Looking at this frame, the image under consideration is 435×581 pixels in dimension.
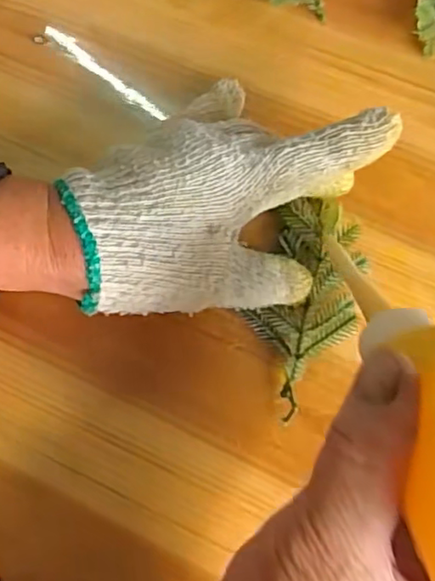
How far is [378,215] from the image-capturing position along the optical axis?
360 mm

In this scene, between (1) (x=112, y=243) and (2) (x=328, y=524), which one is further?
(1) (x=112, y=243)

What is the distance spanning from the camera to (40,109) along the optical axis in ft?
1.142

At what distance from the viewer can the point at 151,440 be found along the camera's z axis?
0.304 meters

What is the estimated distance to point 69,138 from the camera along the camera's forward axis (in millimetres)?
344

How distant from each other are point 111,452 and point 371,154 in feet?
0.631

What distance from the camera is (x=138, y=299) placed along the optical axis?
271 millimetres

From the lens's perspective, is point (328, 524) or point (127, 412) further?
point (127, 412)

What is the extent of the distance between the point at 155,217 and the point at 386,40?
0.243 meters

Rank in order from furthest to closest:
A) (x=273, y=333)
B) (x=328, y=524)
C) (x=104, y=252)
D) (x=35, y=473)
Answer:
(x=273, y=333) > (x=35, y=473) > (x=104, y=252) > (x=328, y=524)

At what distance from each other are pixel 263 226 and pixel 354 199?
0.057 meters

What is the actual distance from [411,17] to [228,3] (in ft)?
0.418

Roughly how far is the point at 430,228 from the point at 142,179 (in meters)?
0.184

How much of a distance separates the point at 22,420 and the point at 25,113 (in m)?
0.180

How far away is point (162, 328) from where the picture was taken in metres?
0.320

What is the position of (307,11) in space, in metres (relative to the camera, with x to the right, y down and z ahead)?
(0.063, -0.192, 0.398)

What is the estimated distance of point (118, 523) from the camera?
0.953 ft

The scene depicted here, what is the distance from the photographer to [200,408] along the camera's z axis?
0.312 meters

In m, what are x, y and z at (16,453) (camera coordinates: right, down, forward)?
(-0.097, 0.077, 0.292)

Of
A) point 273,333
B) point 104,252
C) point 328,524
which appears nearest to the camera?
point 328,524

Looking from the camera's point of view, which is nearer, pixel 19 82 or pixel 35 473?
pixel 35 473

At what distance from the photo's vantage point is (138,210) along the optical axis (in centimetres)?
26.3

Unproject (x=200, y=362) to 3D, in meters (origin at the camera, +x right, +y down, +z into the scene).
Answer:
(-0.010, 0.036, 0.317)
